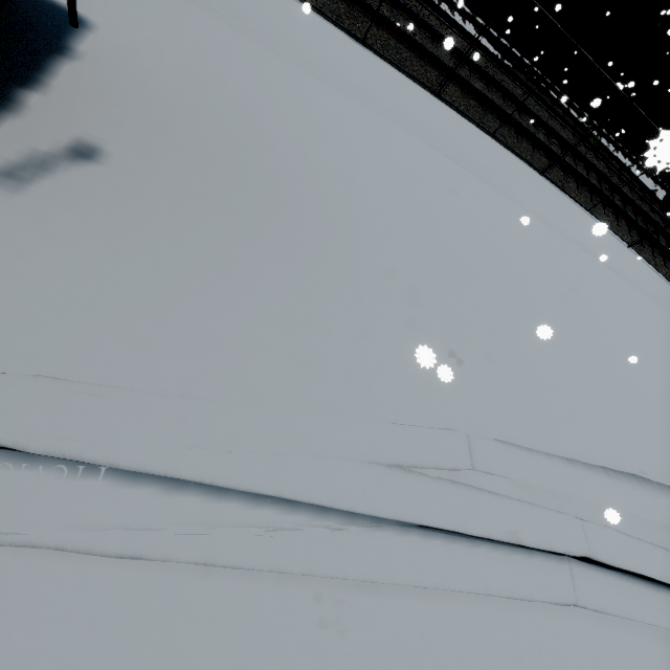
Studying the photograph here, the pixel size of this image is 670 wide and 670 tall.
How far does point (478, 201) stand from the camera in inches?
228

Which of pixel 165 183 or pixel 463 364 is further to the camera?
pixel 463 364

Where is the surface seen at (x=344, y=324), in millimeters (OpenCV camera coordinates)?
(91, -100, 3059)

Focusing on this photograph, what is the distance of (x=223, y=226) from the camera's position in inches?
113

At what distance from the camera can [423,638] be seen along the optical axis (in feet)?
7.99

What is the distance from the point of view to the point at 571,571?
333 cm

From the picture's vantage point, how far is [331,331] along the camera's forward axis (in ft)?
9.64

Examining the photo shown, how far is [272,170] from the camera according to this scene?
139 inches

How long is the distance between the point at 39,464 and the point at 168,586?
0.98 m

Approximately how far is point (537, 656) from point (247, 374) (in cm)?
338

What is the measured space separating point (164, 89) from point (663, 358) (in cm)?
947

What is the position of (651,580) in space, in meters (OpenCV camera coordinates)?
(3.68, 2.86, 3.90)

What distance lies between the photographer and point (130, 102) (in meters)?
3.00

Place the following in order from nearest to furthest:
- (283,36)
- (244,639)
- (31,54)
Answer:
(244,639) → (31,54) → (283,36)

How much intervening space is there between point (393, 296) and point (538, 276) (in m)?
3.49

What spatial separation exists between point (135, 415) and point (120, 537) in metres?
0.66

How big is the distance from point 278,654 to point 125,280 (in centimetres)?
256

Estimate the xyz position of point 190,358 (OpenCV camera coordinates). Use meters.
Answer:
(-0.98, 0.16, 2.26)

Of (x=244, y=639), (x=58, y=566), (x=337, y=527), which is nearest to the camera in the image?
(x=58, y=566)

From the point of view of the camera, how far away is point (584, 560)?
3502mm

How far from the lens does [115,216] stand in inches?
96.5

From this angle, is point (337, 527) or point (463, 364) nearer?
point (337, 527)

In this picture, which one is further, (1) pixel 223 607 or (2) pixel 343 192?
(2) pixel 343 192
